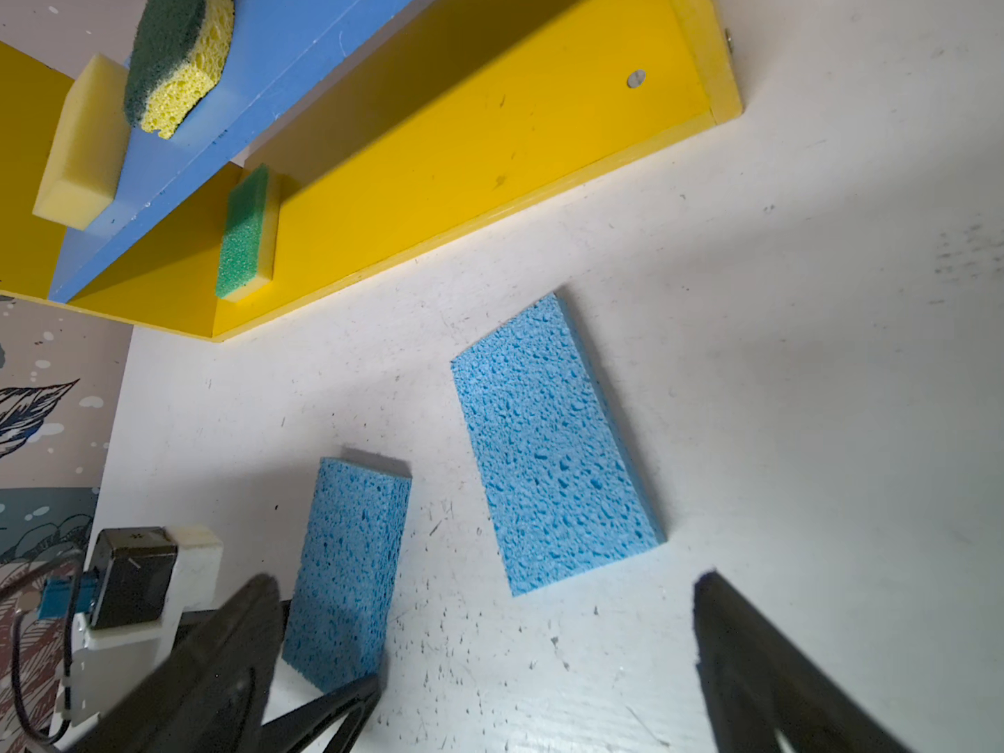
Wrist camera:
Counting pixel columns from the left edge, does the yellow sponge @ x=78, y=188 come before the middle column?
yes
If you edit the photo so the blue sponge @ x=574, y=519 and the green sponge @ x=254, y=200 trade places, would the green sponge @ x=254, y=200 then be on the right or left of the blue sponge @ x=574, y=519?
right
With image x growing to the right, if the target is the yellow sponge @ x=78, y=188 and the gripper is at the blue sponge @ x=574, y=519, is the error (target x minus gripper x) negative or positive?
negative
